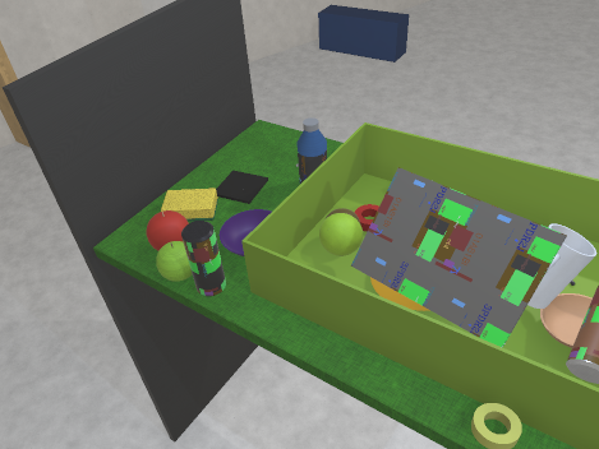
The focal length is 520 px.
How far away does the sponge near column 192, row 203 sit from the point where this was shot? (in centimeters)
104.1cm
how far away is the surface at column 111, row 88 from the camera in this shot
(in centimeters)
95.5cm
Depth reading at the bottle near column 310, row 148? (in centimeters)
102.6cm
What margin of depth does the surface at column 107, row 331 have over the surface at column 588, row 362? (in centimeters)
121.5cm
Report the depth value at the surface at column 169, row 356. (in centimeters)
137.6cm
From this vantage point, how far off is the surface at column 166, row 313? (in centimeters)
130.6cm
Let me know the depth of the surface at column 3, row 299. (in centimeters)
205.0cm
